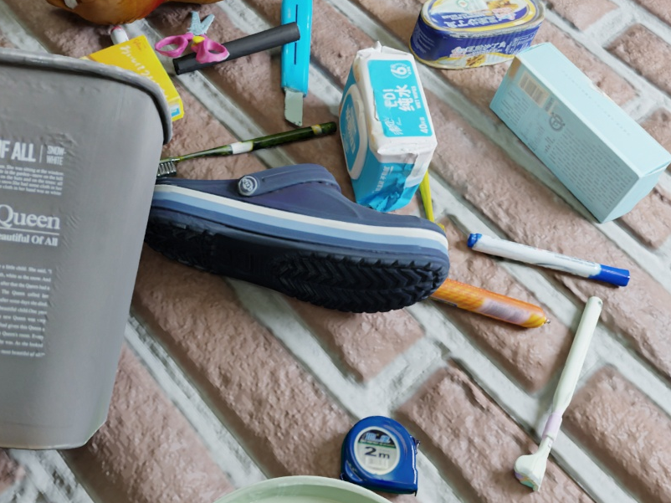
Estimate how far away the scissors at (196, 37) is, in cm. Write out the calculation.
Edge pixels: (154, 49), (226, 49)
Actual span across the view ~ 7.2 cm
Apparent span = 226 - 154 = 72 px
Focal length ~ 770 px
Distance = focal length * actual span / apparent span = 770 * 7.2 / 72 = 77.0 cm
